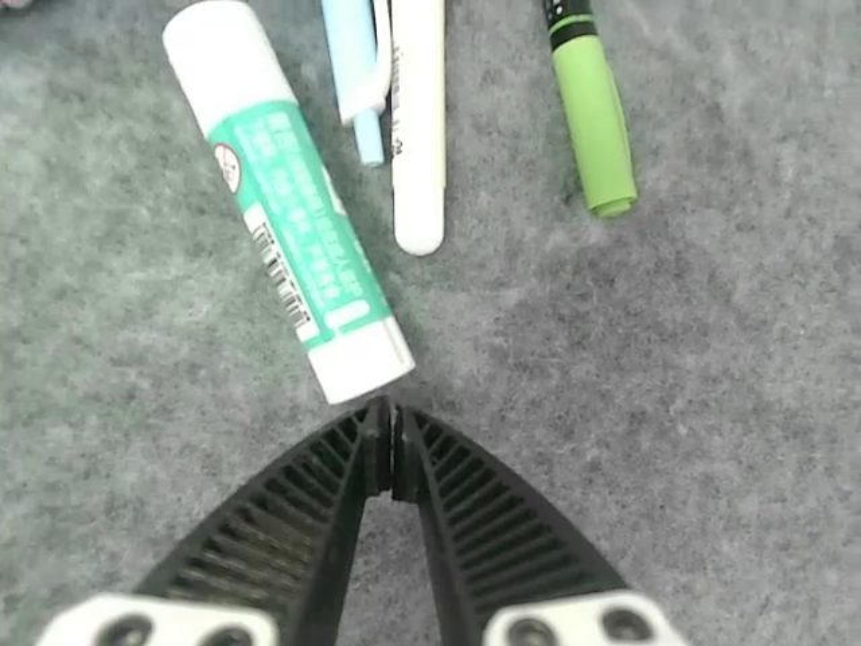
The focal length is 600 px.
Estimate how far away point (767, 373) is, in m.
0.158
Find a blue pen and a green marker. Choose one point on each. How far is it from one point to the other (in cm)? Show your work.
Blue pen: pixel (353, 66), depth ≈ 13.4 cm
Green marker: pixel (593, 116), depth ≈ 14.1 cm
Gap in the image plane ≈ 5.6 cm
Depth gap = 14.1 - 13.4 = 0.7 cm
Total distance = sqrt(gap in the image plane^2 + depth gap^2) = sqrt(5.6^2 + 0.7^2) = 5.6 cm
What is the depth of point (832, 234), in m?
0.165
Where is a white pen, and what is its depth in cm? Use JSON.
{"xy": [419, 121], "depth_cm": 13.6}
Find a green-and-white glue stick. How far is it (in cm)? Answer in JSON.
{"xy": [292, 210], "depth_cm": 12.2}
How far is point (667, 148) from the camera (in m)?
0.157
